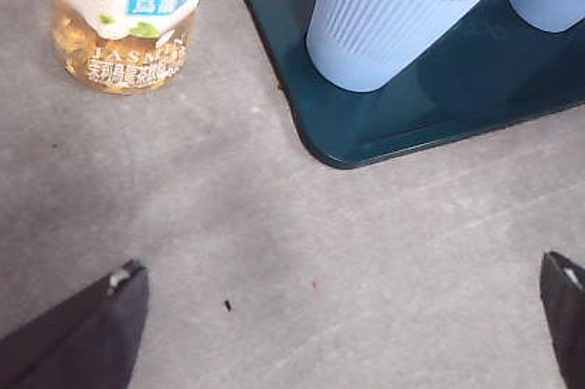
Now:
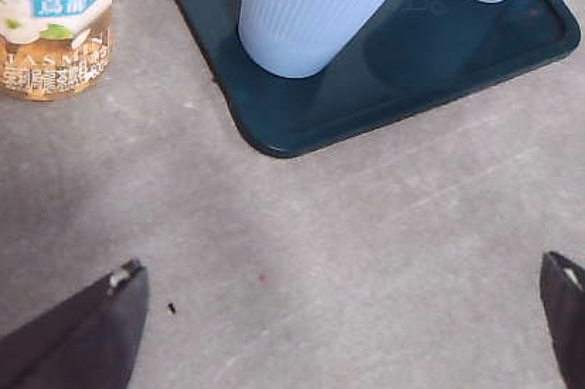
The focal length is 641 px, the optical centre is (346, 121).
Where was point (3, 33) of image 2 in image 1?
[95, 27]
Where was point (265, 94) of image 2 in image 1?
[328, 104]
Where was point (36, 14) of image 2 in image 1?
[129, 12]
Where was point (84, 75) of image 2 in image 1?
[161, 73]
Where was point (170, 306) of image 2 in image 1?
[226, 303]
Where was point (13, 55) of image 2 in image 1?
[101, 49]
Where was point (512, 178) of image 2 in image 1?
[563, 209]
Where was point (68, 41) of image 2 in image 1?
[154, 40]
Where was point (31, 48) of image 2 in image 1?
[119, 44]
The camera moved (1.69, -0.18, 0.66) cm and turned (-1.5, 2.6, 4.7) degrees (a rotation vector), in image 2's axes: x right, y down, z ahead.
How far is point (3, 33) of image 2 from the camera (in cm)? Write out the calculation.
Match in image 1: (95, 27)
Lens distortion: small
With the camera's turn undone = (95, 27) rotated by (1.5, -2.6, -4.7) degrees = (52, 30)
Shift in x = 52 - 3 = 49 px
Pixels from centre = 52 - 346 = -294 px
Depth = (focal length * move right - pixels from centre * move ahead) / shift = (641 * 1.69 - (-294) * 0.66) / 49 = (1083.29 - (-194.04)) / 49 = 1277.33 / 49 = 26.1 cm
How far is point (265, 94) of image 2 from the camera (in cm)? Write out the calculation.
Match in image 1: (328, 104)
Lens distortion: small
With the camera's turn undone = (328, 104) rotated by (1.5, -2.6, -4.7) degrees = (297, 90)
Shift in x = 297 - 265 = 32 px
Pixels from centre = 297 - 346 = -49 px
Depth = (focal length * move right - pixels from centre * move ahead) / shift = (641 * 1.69 - (-49) * 0.66) / 32 = (1083.29 - (-32.34)) / 32 = 1115.63 / 32 = 34.9 cm
